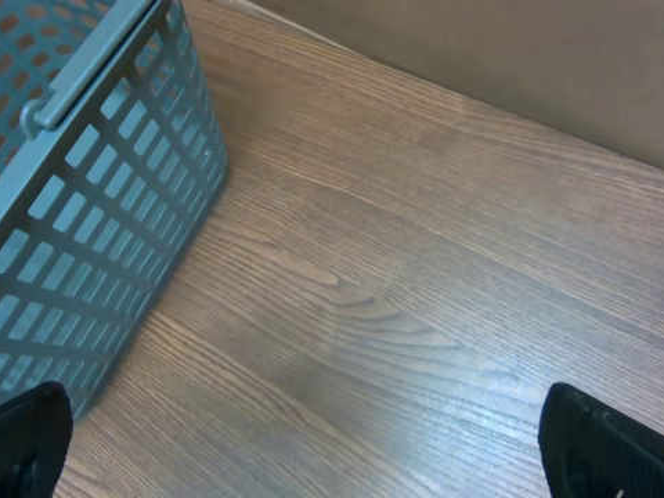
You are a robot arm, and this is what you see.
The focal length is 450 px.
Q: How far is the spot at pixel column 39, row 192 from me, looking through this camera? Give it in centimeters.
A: 23 cm
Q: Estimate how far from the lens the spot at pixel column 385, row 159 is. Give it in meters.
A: 0.51 m
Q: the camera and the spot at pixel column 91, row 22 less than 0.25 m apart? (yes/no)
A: No
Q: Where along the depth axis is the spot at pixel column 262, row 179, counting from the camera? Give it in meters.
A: 0.51 m
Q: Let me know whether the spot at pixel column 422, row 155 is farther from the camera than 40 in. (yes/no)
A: No
